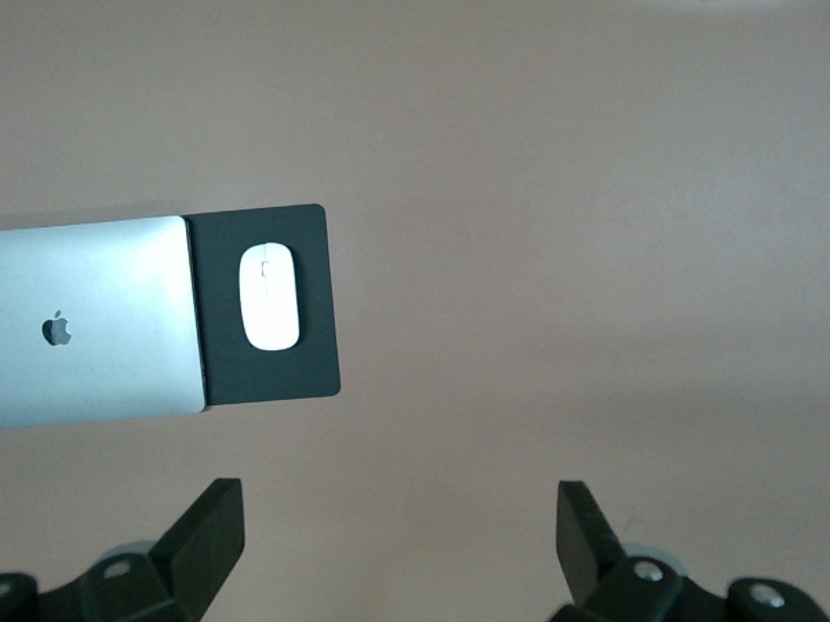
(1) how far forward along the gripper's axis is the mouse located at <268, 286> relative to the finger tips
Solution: About 16 in
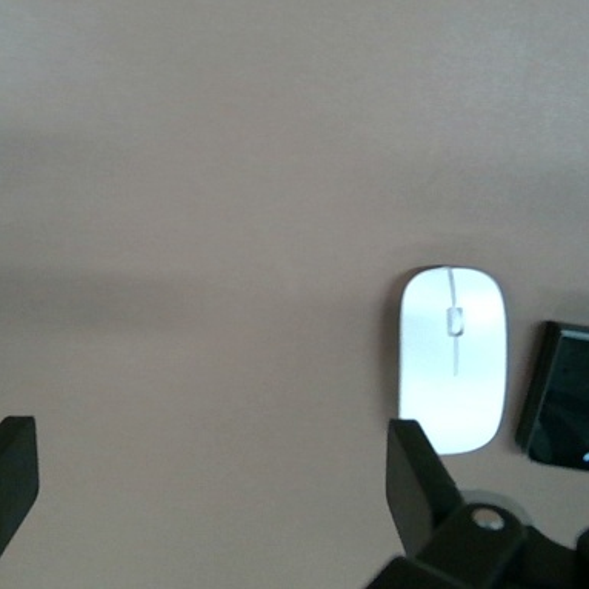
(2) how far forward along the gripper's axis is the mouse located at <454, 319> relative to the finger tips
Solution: About 6 in
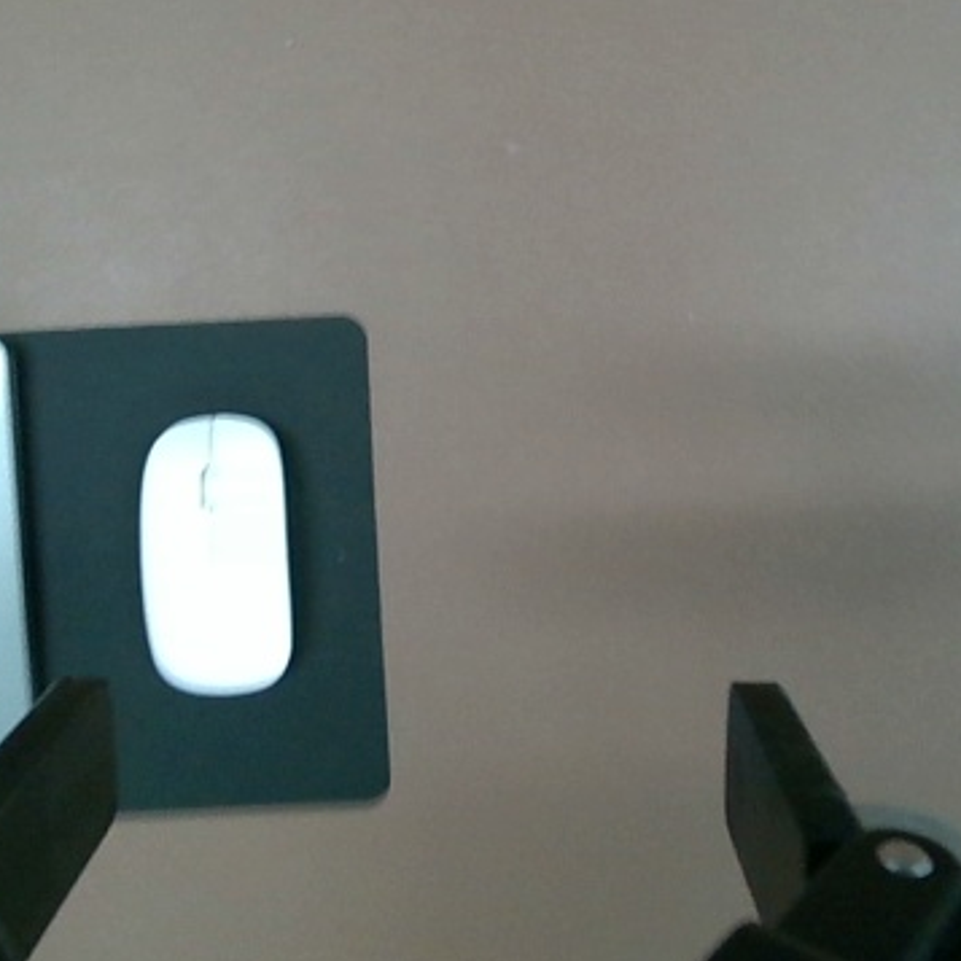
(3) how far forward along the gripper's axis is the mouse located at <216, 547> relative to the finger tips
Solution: About 10 in
